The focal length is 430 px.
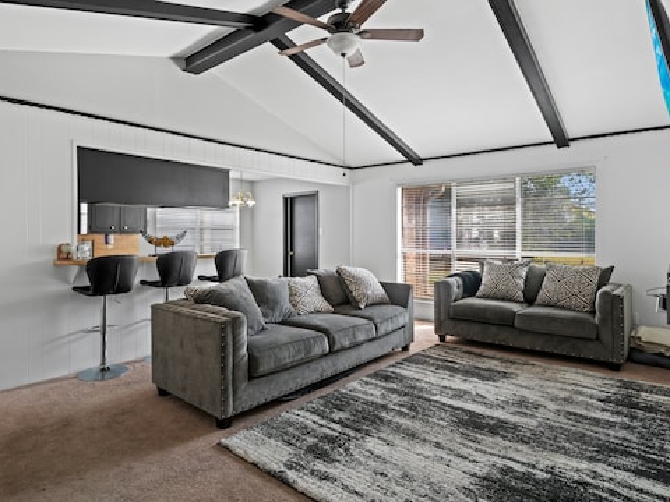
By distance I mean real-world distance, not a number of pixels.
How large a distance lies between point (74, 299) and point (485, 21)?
4.16 m

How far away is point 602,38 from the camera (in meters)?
3.31

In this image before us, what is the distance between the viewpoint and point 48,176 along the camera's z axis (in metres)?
3.65

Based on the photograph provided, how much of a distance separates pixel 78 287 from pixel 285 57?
9.44ft

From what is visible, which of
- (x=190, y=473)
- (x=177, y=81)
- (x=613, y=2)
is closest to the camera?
(x=190, y=473)

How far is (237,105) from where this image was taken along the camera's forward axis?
16.2 ft

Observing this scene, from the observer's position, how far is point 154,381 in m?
3.22

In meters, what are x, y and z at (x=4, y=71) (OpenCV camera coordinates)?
(-2.53, -1.37, 3.30)

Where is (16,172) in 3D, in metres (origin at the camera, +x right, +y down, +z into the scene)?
(-2.56, -0.63, 3.46)

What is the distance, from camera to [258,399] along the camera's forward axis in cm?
285

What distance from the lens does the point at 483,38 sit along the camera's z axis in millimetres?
3569

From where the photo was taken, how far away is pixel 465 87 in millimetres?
4274

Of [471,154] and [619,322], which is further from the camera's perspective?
[471,154]

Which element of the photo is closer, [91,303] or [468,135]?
[91,303]

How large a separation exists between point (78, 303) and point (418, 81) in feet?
12.5

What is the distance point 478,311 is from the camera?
450 centimetres

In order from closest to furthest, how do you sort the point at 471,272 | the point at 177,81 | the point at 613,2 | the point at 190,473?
the point at 190,473 → the point at 613,2 → the point at 177,81 → the point at 471,272

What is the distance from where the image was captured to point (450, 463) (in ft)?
7.27

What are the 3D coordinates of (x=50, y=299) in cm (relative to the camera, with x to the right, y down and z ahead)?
(-242, 41, 367)

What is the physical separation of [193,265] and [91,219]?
4.98 ft

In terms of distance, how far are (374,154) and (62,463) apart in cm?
519

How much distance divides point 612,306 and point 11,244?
5.04 meters

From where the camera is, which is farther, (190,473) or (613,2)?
(613,2)
